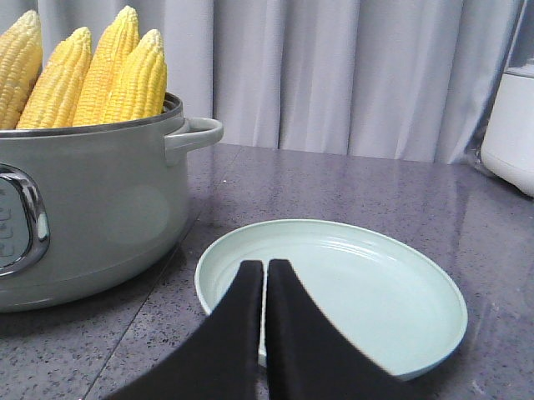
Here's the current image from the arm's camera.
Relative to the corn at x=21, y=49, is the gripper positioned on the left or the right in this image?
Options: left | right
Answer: right
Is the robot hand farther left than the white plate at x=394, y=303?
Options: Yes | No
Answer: Yes
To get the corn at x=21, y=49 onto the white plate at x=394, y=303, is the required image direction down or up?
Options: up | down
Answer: down
